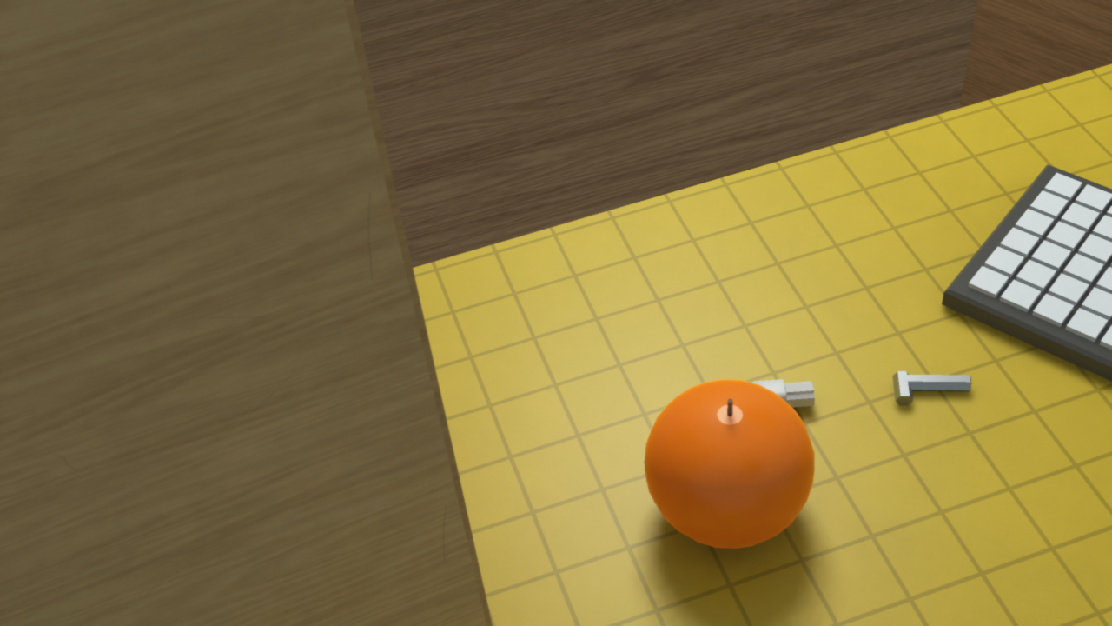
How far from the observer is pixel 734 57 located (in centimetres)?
235.9

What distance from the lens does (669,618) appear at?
64.4 cm

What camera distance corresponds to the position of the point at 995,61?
1.84 metres

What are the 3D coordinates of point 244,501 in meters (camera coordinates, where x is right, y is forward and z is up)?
(-0.110, 0.478, -0.067)

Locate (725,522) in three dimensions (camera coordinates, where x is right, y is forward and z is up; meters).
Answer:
(0.078, 0.624, -0.097)

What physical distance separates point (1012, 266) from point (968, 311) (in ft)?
0.12

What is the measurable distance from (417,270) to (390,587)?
0.997ft

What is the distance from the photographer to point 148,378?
0.42 meters

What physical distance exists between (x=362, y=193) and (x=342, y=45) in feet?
0.17

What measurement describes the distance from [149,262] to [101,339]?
0.103 ft

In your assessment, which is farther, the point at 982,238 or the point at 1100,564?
the point at 982,238

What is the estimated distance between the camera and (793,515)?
637 millimetres

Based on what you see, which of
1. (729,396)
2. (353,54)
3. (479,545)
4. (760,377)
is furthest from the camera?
(760,377)

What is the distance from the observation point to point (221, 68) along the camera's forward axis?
359 mm

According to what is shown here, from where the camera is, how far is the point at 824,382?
2.410ft

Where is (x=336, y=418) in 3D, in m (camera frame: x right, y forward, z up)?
(-0.076, 0.468, -0.037)

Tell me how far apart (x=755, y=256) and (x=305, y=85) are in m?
0.47

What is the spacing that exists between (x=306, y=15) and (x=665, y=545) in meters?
0.39

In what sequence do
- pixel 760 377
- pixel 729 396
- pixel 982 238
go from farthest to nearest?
pixel 982 238, pixel 760 377, pixel 729 396

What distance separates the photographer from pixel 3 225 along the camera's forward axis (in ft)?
1.20

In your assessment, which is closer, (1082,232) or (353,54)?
(353,54)

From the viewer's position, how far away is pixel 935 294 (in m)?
0.77
